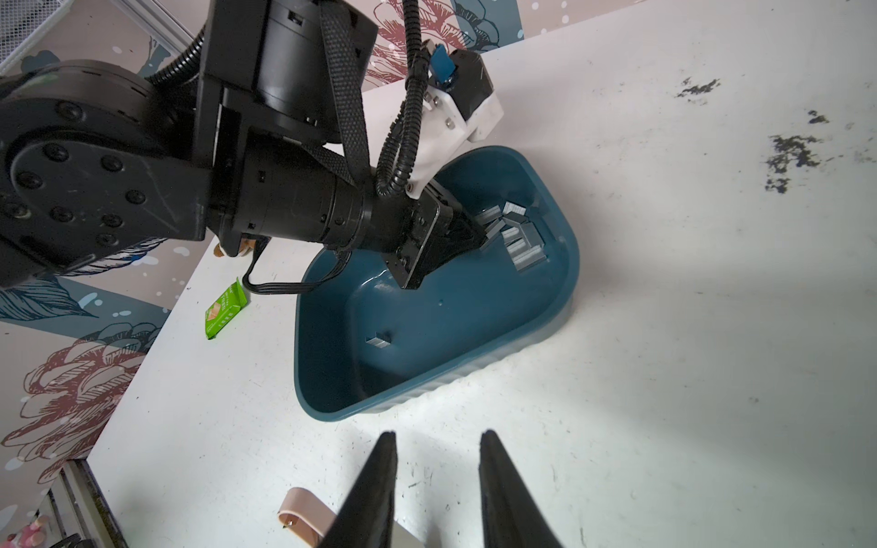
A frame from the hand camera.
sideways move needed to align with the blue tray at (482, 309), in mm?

43 right

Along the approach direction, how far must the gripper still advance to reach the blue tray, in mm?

167

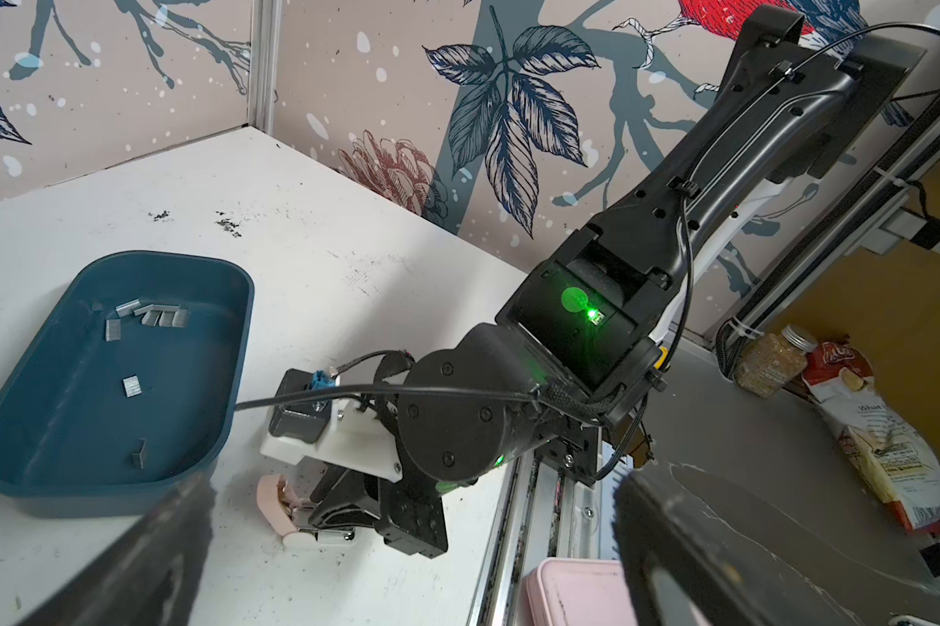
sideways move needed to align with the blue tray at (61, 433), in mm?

296 left

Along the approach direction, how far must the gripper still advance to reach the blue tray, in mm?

194

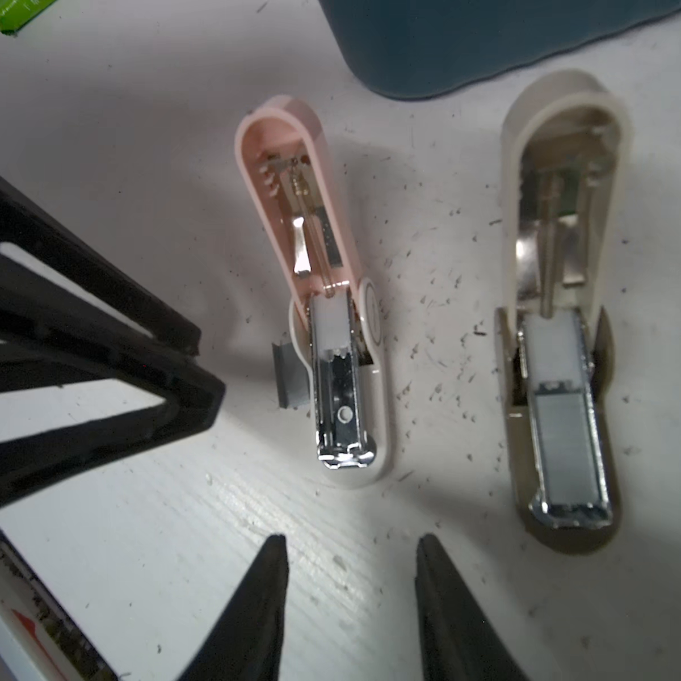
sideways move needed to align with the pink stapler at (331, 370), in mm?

5 left

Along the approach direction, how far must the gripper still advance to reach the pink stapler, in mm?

48

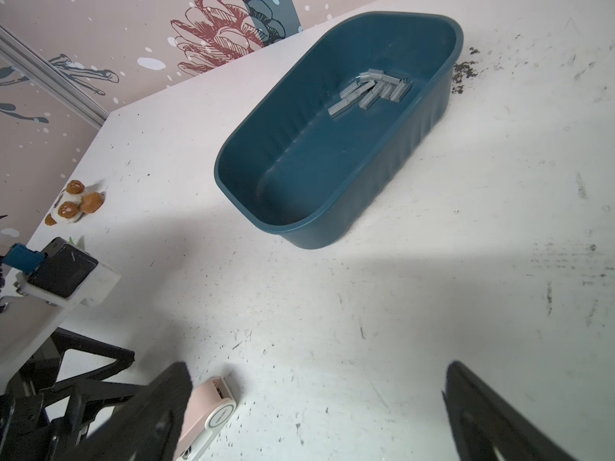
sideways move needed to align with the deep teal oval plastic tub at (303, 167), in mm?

12 left

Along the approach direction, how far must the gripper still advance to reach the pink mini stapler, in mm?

60

